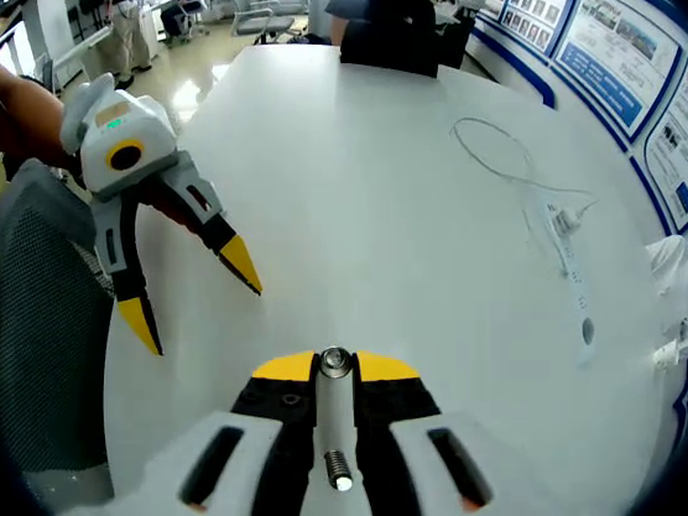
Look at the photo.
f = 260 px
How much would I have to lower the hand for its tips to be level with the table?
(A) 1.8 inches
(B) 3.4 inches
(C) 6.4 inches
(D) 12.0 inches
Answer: (B)
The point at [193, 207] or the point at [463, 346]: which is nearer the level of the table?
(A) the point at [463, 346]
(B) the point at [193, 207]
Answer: (A)
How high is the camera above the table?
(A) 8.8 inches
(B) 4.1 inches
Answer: (A)
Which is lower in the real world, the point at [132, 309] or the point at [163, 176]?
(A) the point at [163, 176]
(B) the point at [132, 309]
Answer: (B)
